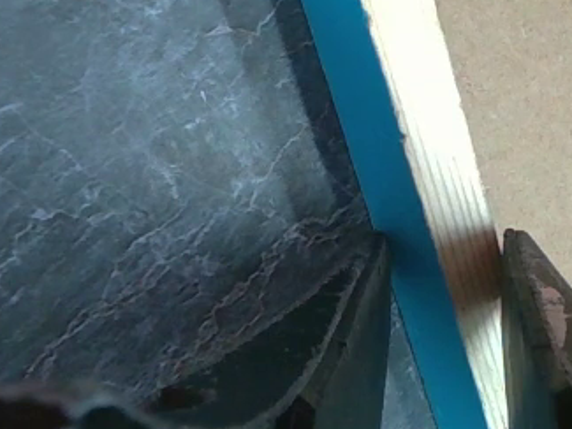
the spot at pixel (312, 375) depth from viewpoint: 84 millimeters
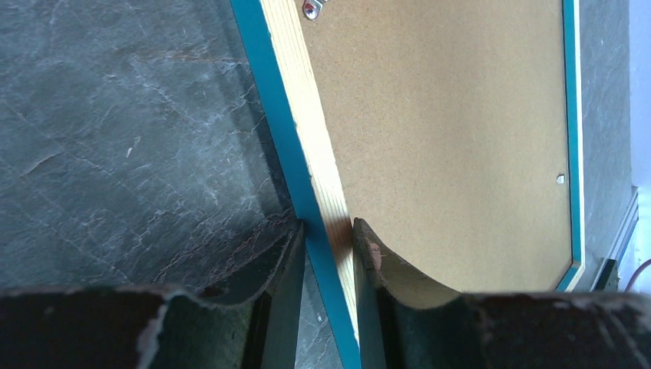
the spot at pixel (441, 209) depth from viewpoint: 208 millimeters
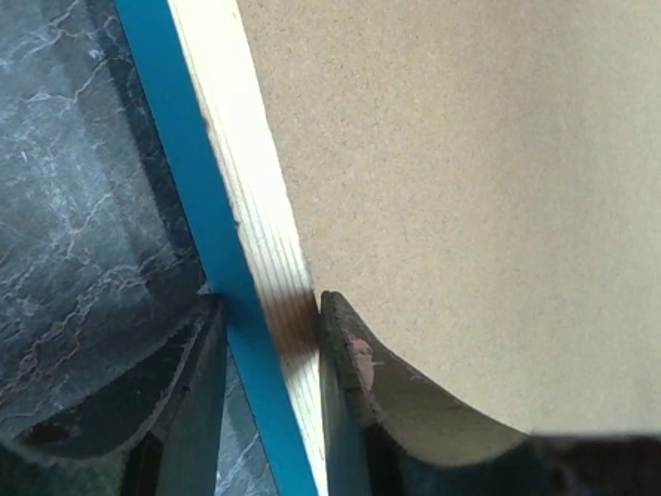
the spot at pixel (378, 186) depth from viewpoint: 170 millimeters
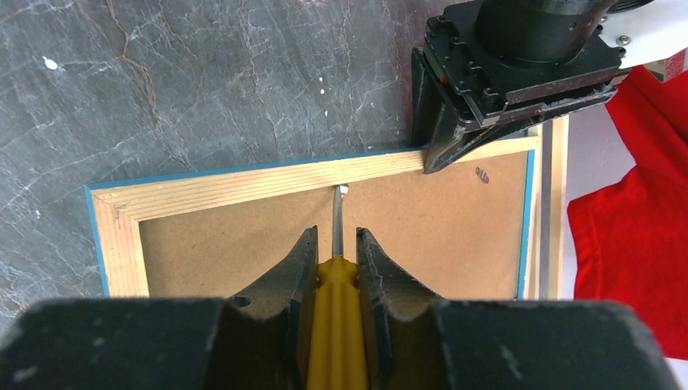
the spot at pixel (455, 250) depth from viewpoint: 332 millimeters
